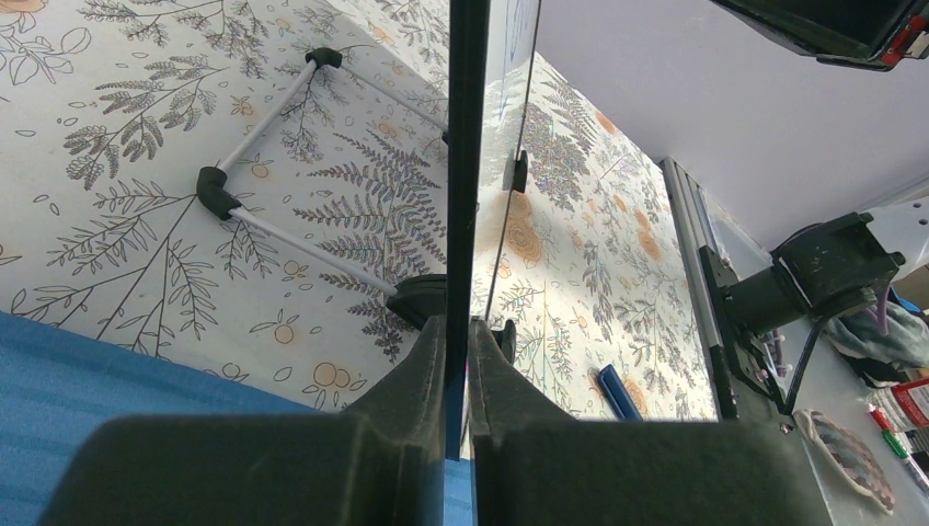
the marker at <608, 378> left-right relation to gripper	right
